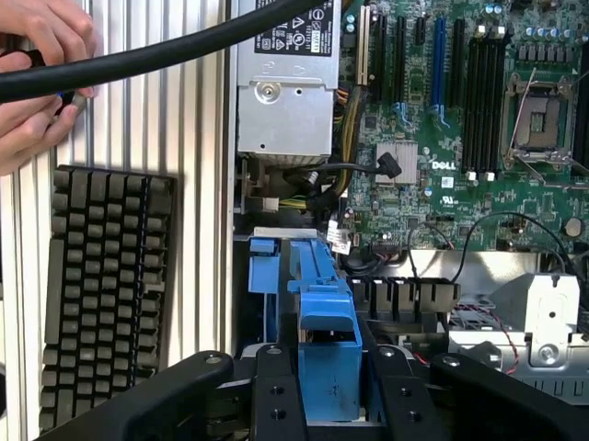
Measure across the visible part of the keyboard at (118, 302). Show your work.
True span ≈ 12.2 cm
Edge pixels: (47, 298), (162, 305)
Span in pixels = √((162 − 47)² + (305 − 298)²) = 115 px
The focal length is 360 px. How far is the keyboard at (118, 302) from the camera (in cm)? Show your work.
Distance from the camera = focal length × true span / span in pixels = 360 × 12.2 / 115 = 38.2 cm
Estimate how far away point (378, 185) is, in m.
0.40
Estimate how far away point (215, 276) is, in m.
0.41
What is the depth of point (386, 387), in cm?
8.9
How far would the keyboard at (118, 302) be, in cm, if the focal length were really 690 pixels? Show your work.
Distance from the camera = focal length × true span / span in pixels = 690 × 12.2 / 115 = 73.2 cm
